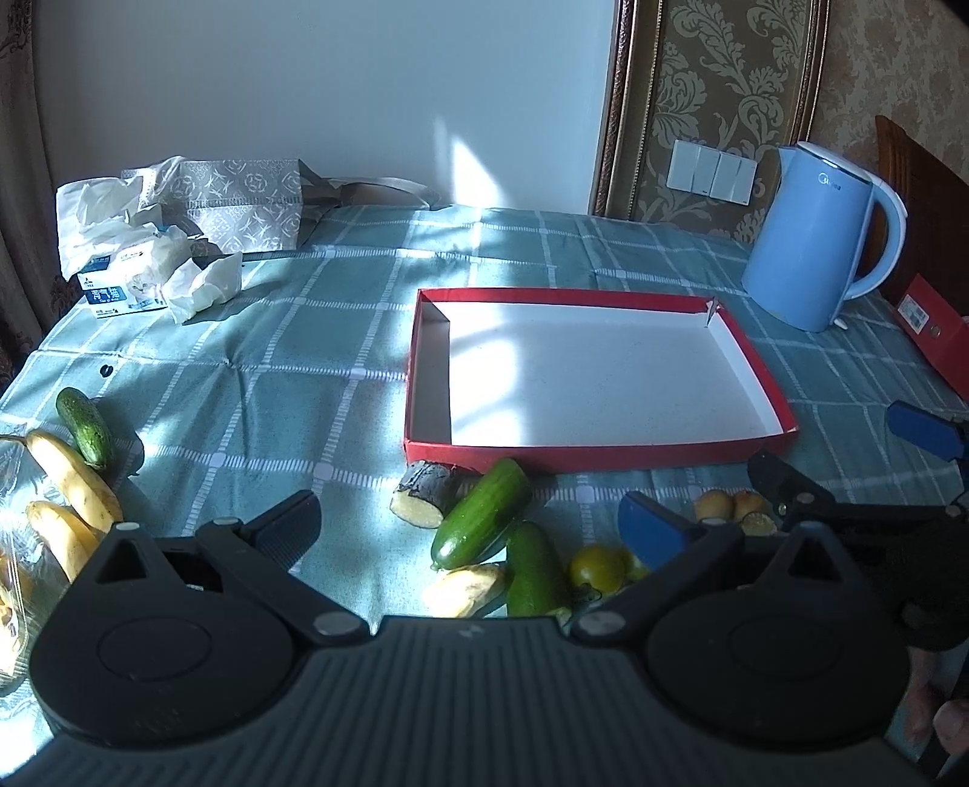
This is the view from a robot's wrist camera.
Q1. Which piece, right or left, would the banana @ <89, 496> land in if the picture were sliced top to bottom at a point between the cucumber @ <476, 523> and the banana?
A1. left

Q2. If a pointer landed on the banana when it was meant for the cucumber, which direction would correct it, left or right?
A2. right

Q3. Is a small leftward camera yaw a good way to centre the patterned bag @ <267, 203>?
A3. yes

